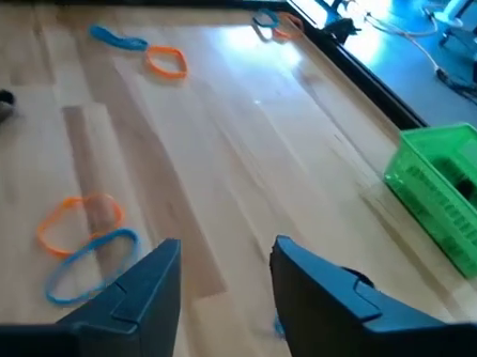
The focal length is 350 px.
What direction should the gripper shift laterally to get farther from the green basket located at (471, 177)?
left

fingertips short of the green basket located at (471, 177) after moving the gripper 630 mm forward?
no

